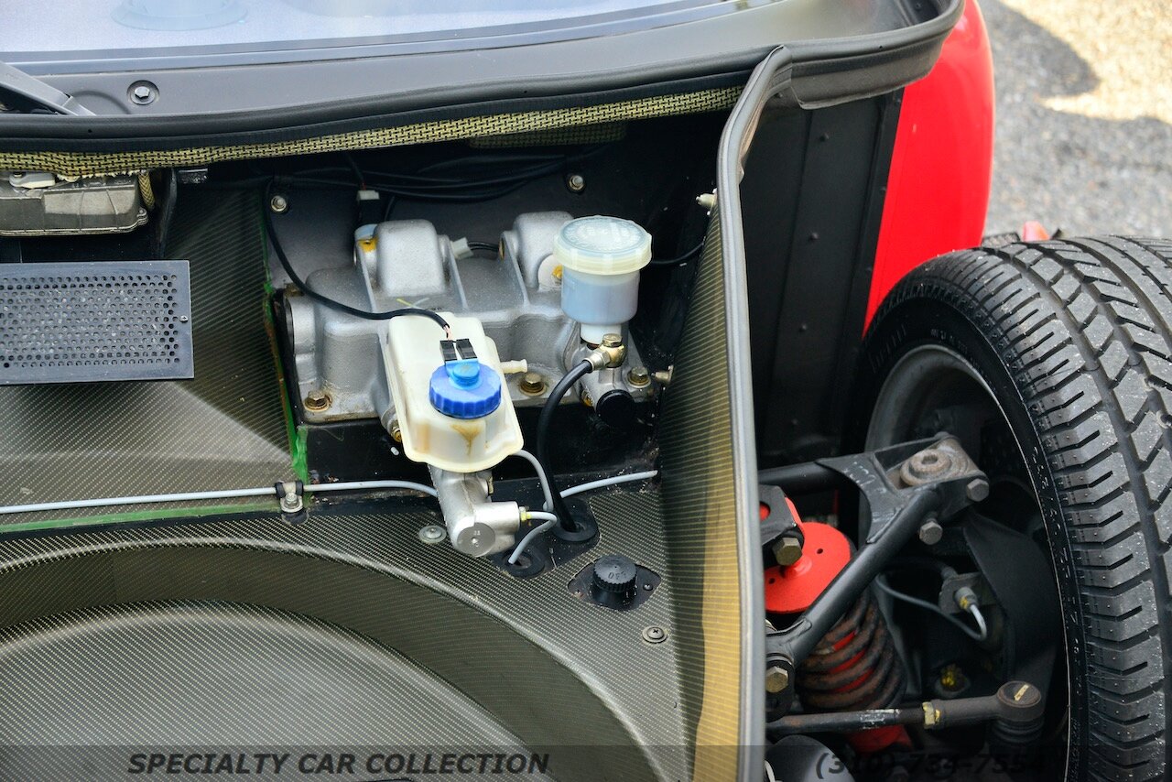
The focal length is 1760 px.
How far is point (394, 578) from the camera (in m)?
1.147
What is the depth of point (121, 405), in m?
1.155
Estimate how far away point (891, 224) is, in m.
1.430
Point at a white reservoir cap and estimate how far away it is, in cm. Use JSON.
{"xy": [602, 245], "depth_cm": 116.0}
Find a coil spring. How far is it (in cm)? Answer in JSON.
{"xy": [853, 665], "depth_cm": 124.8}
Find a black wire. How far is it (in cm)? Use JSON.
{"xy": [325, 298], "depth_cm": 120.3}
